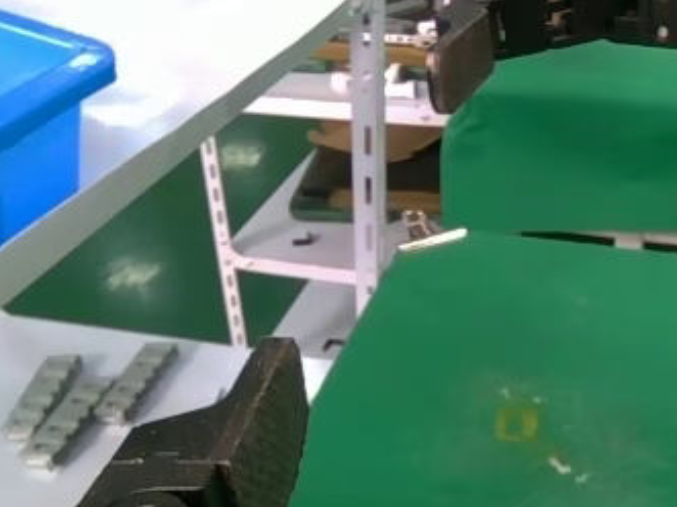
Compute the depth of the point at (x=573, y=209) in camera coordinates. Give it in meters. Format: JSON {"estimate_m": 1.40}
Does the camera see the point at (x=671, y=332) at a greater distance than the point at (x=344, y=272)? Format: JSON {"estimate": false}
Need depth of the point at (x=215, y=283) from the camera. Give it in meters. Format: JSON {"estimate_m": 2.34}
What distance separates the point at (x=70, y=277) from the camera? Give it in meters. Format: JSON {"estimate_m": 2.41}
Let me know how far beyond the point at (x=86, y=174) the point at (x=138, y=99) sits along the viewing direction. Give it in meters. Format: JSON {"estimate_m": 0.07}
